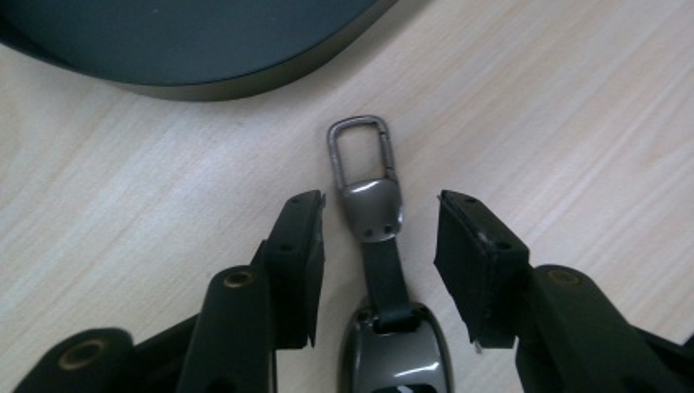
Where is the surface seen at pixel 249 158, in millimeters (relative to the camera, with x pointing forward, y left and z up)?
(122, 33, 13)

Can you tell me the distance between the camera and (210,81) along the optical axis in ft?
0.300

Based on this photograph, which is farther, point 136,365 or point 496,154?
point 496,154

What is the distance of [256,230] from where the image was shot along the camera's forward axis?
0.125 metres

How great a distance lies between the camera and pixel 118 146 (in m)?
0.116

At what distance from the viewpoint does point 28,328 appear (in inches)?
4.65

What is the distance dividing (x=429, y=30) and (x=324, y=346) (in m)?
0.121

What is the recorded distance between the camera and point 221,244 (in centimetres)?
12.4

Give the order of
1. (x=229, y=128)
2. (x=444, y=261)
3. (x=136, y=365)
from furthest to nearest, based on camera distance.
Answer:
(x=229, y=128), (x=444, y=261), (x=136, y=365)

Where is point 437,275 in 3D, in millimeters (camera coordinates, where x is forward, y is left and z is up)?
(135, -34, -30)

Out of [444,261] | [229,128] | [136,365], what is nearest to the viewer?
[136,365]

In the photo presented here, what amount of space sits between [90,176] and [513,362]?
0.560 ft

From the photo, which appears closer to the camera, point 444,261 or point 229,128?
point 444,261

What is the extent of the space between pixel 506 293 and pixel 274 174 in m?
0.082

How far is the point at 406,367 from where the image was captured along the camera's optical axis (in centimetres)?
11.5

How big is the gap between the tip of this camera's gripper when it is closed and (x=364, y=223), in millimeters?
7

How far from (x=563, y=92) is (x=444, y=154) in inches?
2.07

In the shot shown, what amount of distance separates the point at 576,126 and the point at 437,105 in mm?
57

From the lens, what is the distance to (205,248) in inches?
4.84

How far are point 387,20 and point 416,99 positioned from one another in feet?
0.094

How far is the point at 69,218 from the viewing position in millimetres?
116

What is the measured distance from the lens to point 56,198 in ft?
0.378

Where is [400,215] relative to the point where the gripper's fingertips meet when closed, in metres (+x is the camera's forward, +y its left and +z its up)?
(0.008, -0.008, 0.001)

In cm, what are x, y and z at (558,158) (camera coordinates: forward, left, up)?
(13.6, -8.2, 1.5)

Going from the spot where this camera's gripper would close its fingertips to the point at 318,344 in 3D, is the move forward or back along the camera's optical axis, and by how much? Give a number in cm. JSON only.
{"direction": "forward", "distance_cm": 1.9}

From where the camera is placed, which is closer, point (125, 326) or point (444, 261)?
point (444, 261)

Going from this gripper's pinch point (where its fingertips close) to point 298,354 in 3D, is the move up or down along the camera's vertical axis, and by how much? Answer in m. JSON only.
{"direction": "down", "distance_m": 0.051}
